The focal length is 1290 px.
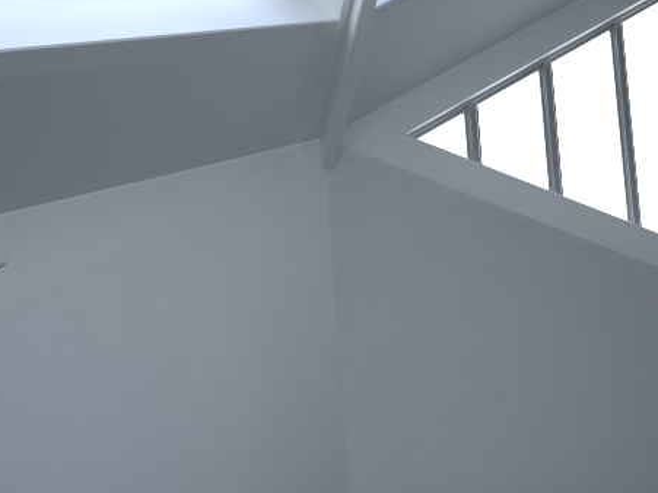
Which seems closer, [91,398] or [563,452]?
[91,398]

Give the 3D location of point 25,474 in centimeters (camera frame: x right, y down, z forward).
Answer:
(-288, 217, 1232)

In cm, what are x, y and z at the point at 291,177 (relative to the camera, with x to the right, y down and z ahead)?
(-50, -91, 1712)

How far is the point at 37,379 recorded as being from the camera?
41.5ft

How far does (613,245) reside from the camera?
62.1 feet

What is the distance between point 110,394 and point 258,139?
4.35 meters

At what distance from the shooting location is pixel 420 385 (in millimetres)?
17726

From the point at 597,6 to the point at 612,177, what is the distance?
2586 mm

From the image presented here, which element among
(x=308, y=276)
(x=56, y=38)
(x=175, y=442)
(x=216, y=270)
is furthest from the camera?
(x=308, y=276)

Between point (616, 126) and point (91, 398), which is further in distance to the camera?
point (616, 126)

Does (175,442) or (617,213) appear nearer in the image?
(175,442)

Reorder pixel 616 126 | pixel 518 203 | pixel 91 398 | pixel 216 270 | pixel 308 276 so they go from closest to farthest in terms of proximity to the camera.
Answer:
pixel 91 398, pixel 216 270, pixel 308 276, pixel 518 203, pixel 616 126

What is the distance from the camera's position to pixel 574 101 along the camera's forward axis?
19898mm

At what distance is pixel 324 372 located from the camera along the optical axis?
674 inches

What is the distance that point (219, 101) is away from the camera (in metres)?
15.0

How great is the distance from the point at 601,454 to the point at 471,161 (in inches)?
181

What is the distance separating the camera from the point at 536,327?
18.4 metres

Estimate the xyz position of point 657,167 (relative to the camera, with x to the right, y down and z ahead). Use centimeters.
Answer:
(512, -124, 2009)

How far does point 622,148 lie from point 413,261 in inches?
166

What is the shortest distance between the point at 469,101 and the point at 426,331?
12.1 ft

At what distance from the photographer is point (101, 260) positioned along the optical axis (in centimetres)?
1372

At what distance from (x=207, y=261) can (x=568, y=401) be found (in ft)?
19.8

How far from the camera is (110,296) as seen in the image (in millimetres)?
13727
